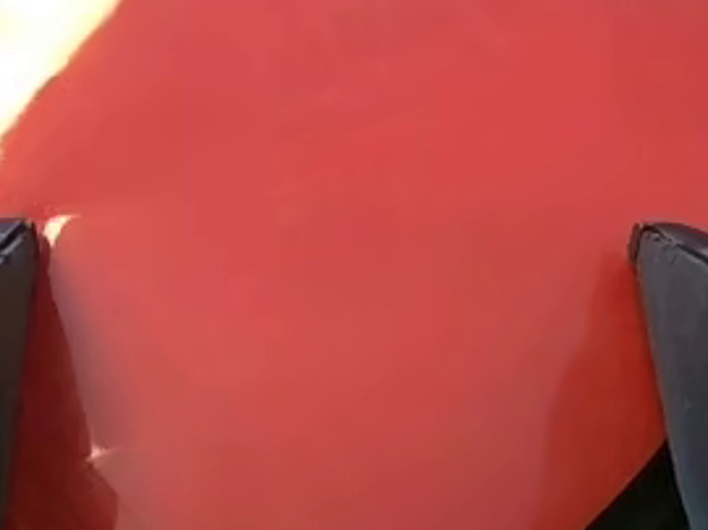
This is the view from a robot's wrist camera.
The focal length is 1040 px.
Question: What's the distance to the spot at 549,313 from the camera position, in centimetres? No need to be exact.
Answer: Somewhere near 13 cm.

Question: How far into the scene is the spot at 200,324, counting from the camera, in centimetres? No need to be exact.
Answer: 13 cm from the camera.

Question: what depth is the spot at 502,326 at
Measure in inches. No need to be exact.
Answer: 5 in from the camera.

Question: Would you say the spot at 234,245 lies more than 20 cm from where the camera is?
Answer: no

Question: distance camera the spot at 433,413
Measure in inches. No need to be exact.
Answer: It's about 5 in away.

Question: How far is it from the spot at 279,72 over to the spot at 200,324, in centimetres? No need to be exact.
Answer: Roughly 4 cm in a straight line.

